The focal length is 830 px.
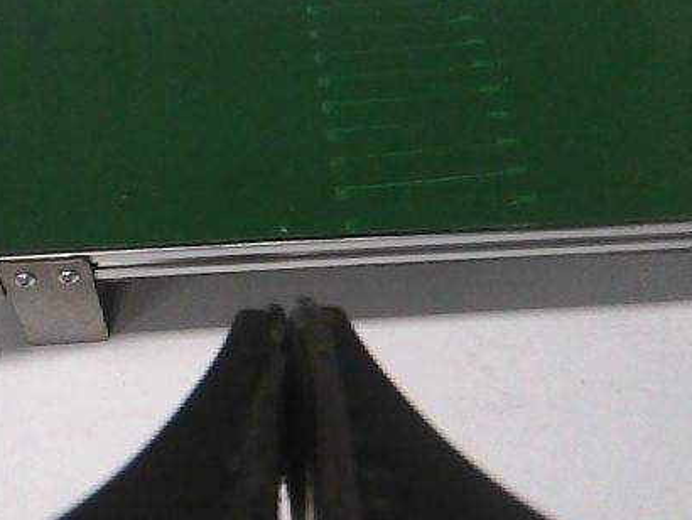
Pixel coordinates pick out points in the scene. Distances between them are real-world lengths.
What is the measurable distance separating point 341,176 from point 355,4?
10.1cm

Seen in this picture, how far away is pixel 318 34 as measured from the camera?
37.2 cm

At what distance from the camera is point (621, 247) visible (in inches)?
13.81

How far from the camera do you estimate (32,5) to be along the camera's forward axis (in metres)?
0.362

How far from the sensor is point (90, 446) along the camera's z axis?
1.112ft

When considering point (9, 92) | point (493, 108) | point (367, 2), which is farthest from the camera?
point (367, 2)

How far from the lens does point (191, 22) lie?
0.367 meters

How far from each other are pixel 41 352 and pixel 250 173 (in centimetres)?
12.2

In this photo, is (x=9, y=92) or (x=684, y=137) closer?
(x=9, y=92)

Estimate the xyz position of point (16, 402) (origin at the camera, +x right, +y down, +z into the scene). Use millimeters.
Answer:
(-137, 59, 344)

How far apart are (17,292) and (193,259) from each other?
0.069 meters

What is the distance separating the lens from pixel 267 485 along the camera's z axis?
8.1 cm

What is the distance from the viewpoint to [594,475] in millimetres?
359

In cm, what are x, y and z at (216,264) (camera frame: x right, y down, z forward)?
(-5.0, 0.2, 32.0)

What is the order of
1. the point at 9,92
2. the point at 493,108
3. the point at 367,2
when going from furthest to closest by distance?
the point at 367,2, the point at 493,108, the point at 9,92

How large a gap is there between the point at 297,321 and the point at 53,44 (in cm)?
27.9

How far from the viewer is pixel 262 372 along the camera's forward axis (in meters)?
0.100

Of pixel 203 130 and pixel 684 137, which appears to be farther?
pixel 684 137

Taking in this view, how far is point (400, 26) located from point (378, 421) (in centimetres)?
31.7

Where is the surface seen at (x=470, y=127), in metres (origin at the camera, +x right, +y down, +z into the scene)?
(0.053, -0.057, 0.354)

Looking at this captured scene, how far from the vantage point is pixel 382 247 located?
324 millimetres

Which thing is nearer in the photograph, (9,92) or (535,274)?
(9,92)

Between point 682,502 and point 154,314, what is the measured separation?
0.232 meters
